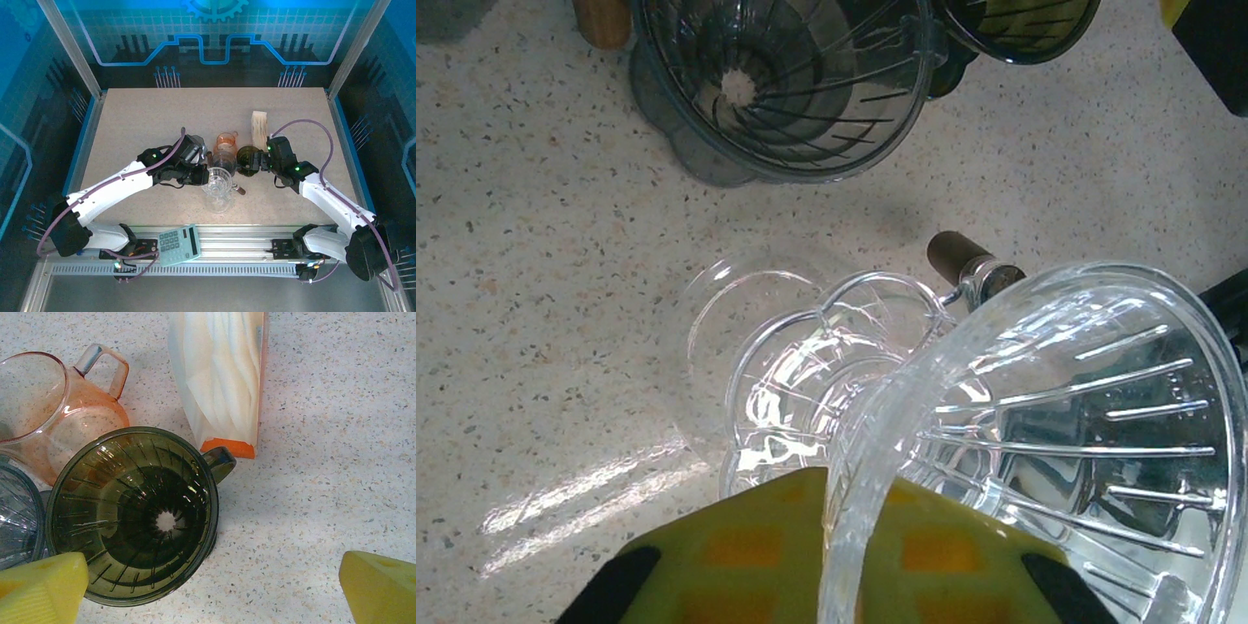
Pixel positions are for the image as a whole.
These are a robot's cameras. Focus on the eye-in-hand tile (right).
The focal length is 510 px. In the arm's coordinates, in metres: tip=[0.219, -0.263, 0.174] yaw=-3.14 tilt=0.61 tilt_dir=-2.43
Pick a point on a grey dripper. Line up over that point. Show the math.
Grey dripper: pixel (780, 91)
Where the gripper would land: (677, 356)
Error right in the picture ≈ 0.046 m
Error up in the picture ≈ 0.123 m
Picture right, in the arm's axes = (cos(yaw), sin(yaw)) = (cos(-3.14), sin(-3.14)) = (-1.000, -0.002)
Picture up, in the arm's axes = (-sin(yaw), cos(yaw)) = (0.002, -1.000)
Move = error right * picture right + error up * picture up = 0.046 * (-1.000, -0.002) + 0.123 * (0.002, -1.000) = (-0.046, -0.123) m
Goal = tip + move = (0.219, -0.263) + (-0.046, -0.123) = (0.173, -0.386) m
Length of the move = sqrt((-0.046)^2 + (-0.123)^2) = 0.131 m
Lined up to begin with (within 0.02 m)? 0.131 >= 0.02, so no
